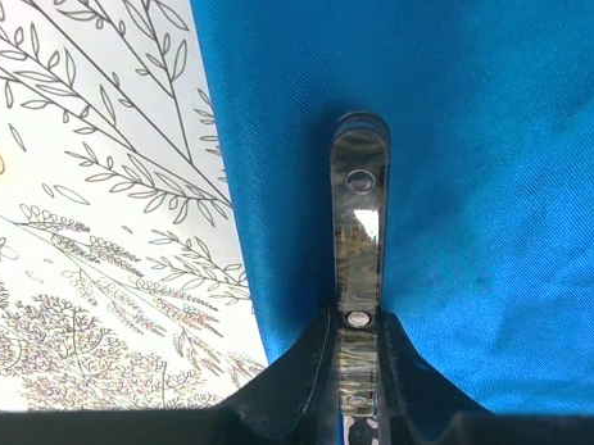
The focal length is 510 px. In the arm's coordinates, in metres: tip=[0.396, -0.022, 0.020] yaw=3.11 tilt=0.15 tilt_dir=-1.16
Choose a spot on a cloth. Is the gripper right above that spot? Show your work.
Cloth: pixel (579, 101)
Going straight down, the gripper lands at: (357, 321)
Error right in the picture: about 0.045 m
Error up in the picture: about 0.071 m
Picture right, in the arm's axes = (cos(yaw), sin(yaw)) = (cos(3.11), sin(3.11)) = (-1.000, 0.032)
Picture up, in the arm's axes = (-sin(yaw), cos(yaw)) = (-0.032, -1.000)
Move = error right * picture right + error up * picture up = 0.045 * (-1.000, 0.032) + 0.071 * (-0.032, -1.000) = (-0.047, -0.070) m
Goal = tip + move = (0.396, -0.022) + (-0.047, -0.070) = (0.349, -0.092) m
Length of the move = sqrt((-0.047)^2 + (-0.070)^2) = 0.084 m
Lined up (within 0.02 m)? 0.084 >= 0.02, so no
